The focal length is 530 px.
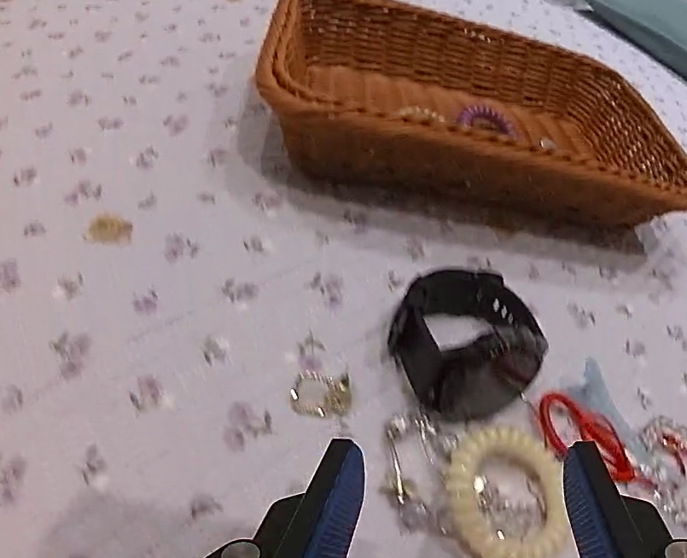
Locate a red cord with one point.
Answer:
[585, 427]

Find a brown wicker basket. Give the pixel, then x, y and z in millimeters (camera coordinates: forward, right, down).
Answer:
(479, 159), at (256, 67, -61)

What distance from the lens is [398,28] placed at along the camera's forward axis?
36.7cm

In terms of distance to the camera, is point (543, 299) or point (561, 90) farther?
point (561, 90)

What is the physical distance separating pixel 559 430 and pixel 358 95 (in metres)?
0.25

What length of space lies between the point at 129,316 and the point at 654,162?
34.8 cm

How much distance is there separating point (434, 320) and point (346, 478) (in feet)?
0.45

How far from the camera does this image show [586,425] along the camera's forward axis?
0.21 m

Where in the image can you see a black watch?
(471, 341)

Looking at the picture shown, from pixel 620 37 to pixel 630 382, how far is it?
2.360 feet

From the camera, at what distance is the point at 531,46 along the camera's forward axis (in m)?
0.38

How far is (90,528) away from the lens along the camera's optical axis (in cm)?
13.8

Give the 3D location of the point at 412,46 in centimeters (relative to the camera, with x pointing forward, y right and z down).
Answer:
(37.5, 4.5, -17.9)

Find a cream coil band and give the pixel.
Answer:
(503, 502)

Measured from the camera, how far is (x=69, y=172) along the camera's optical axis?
0.24 meters

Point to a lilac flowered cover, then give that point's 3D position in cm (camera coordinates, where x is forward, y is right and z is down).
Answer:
[52, 245], at (20.8, -13.1, -1.6)

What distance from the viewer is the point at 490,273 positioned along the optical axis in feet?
0.77

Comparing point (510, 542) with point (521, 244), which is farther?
point (521, 244)

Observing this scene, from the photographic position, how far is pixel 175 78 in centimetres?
32.4

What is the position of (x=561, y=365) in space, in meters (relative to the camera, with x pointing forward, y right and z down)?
(0.236, 0.104, 0.042)

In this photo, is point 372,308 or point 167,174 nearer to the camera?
point 372,308

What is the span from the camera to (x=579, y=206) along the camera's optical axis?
295 millimetres
